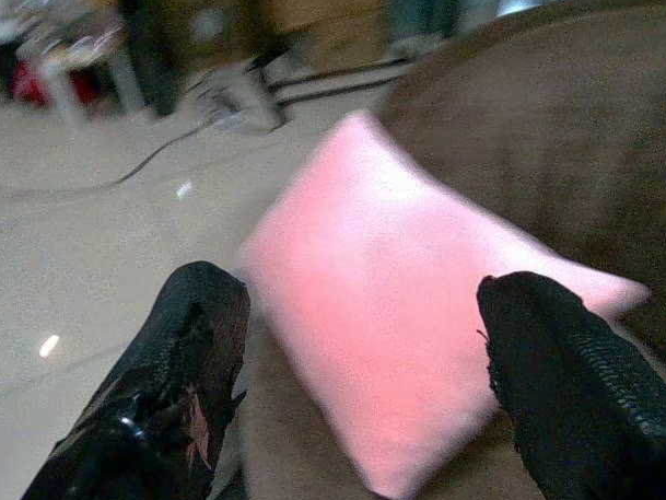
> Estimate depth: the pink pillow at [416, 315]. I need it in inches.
About 16 in.
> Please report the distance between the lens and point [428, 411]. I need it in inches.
Approximately 15 in.
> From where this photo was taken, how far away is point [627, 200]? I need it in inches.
It's roughly 21 in from the lens.
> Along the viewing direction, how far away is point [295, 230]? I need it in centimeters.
52 cm.
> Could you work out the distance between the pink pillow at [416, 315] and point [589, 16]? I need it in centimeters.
Straight line: 43 cm.
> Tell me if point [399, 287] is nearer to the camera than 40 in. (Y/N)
Y.
